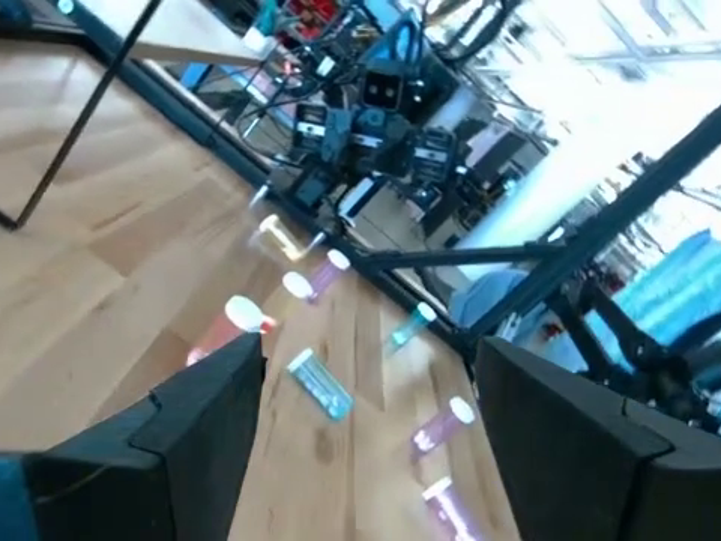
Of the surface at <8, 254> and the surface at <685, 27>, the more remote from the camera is the surface at <685, 27>.
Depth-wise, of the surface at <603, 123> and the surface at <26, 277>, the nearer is the surface at <26, 277>.
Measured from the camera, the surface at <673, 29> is three hundred forty-nine centimetres away.
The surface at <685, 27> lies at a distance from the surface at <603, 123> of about seventy-eight centimetres.
